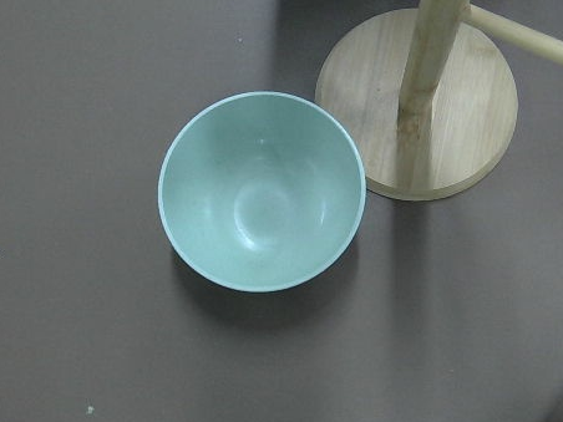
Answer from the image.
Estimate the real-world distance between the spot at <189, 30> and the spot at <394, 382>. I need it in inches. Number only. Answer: 12.3
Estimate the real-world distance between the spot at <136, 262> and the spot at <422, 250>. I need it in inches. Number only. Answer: 8.2
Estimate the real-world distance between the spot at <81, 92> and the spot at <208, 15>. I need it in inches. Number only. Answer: 4.6
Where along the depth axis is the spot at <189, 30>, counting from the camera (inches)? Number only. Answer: 18.5
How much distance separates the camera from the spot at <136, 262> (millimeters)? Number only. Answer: 428
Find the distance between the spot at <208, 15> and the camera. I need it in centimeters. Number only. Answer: 47.0
